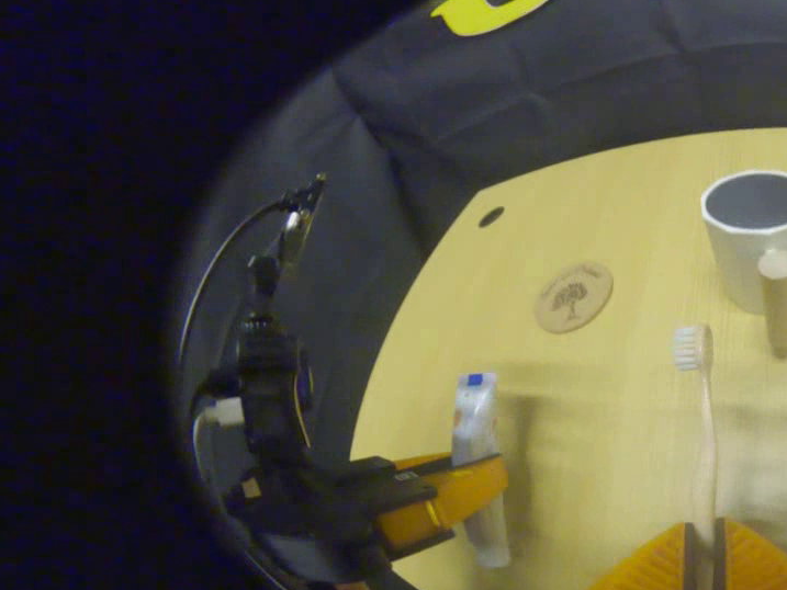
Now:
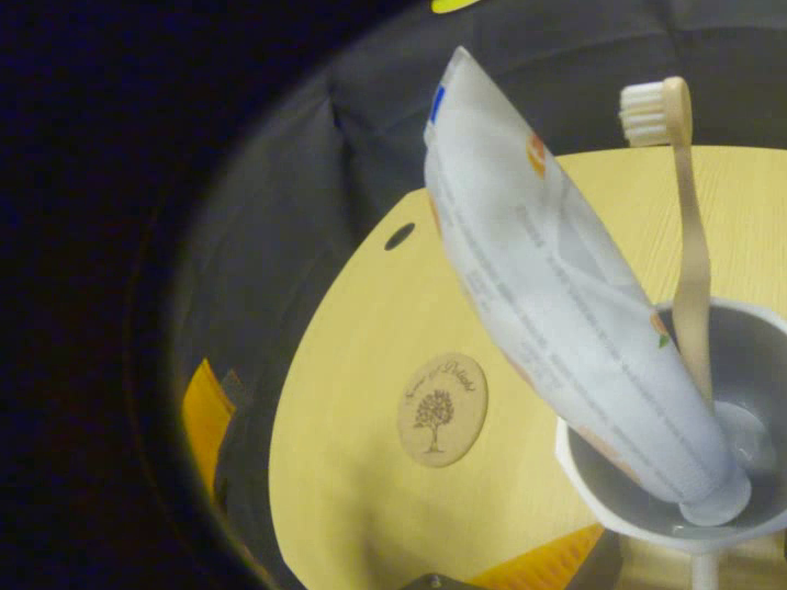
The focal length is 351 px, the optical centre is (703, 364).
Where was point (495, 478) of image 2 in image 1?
[627, 321]
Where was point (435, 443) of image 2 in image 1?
[572, 313]
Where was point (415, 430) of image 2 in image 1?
[553, 312]
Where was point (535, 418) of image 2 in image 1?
[653, 282]
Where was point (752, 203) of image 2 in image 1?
[766, 162]
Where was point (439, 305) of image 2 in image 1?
[555, 242]
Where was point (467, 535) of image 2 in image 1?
[602, 365]
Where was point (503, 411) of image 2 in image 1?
[628, 284]
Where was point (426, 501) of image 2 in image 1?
[563, 355]
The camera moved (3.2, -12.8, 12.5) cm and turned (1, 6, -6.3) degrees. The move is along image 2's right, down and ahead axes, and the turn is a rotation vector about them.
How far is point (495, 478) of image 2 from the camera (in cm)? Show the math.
Same point in image 1: (627, 321)
Lens distortion: too large to triangulate
Depth by eye ~ 17.9 cm
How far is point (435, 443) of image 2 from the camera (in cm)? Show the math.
Same point in image 1: (572, 313)
Lens distortion: too large to triangulate
Depth by eye ~ 18.6 cm
